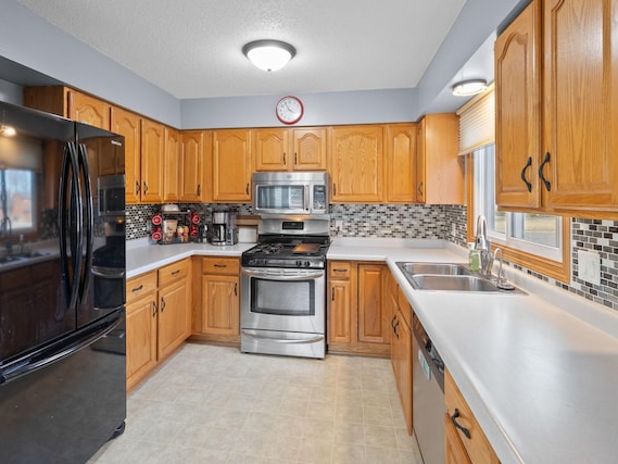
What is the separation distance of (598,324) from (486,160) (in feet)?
5.16

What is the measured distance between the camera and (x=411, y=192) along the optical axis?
10.0 feet

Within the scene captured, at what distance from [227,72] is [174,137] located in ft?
3.30

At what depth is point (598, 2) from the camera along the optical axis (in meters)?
0.77

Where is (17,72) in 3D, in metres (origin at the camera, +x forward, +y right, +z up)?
(1.88, -1.58, 0.87)

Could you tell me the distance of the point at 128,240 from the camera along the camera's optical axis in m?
3.14

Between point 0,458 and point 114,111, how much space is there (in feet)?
7.07

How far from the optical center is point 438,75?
2240 millimetres

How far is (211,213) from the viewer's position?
3.65 metres

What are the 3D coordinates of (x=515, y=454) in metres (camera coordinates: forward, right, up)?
(0.59, 0.36, -0.39)

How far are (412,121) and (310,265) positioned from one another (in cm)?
158

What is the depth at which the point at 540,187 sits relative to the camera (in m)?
1.02

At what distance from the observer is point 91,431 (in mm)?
1705

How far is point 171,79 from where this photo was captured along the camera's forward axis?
2.85 m

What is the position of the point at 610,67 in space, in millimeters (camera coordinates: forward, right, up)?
(735, 666, 361)

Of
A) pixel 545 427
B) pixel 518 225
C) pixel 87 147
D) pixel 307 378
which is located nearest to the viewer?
pixel 545 427

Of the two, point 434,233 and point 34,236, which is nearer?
point 34,236

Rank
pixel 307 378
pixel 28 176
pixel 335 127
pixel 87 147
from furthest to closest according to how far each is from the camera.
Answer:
pixel 335 127 > pixel 307 378 > pixel 87 147 > pixel 28 176

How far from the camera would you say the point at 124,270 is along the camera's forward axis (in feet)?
6.42

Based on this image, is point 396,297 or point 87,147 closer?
point 87,147

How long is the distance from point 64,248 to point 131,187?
1.31 meters

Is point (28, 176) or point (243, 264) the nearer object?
point (28, 176)

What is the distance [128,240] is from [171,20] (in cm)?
197
